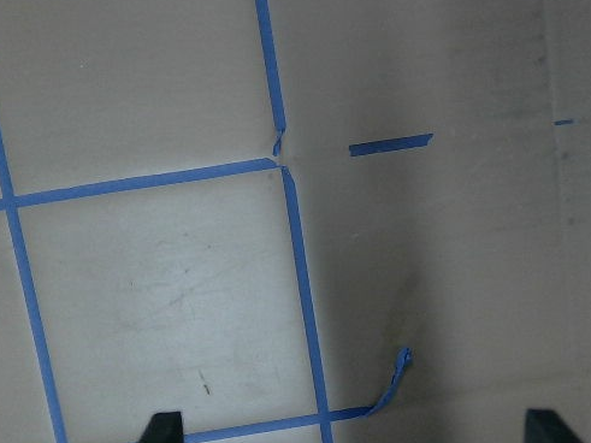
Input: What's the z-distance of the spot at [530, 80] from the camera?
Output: 47.7 cm
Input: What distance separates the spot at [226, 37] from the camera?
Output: 47.2 cm
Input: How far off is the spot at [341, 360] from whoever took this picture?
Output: 51.5 cm
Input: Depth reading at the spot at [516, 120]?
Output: 48.2 cm
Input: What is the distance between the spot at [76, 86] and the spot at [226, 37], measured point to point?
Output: 13.4 cm
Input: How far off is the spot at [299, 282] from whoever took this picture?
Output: 50.4 cm
